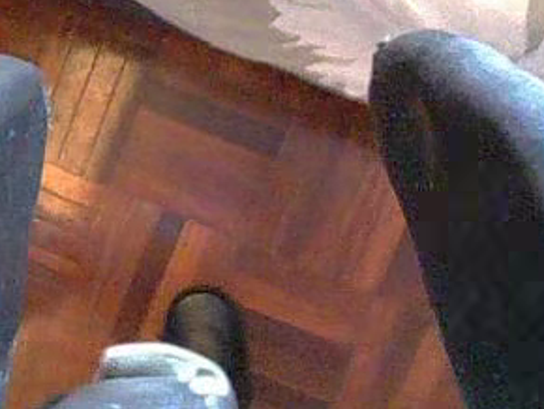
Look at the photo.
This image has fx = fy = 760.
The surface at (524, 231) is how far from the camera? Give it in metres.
0.068

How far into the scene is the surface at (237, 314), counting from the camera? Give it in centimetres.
67.1

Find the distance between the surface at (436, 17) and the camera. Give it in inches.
12.3

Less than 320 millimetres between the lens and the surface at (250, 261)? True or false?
false

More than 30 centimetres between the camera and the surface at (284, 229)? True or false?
true

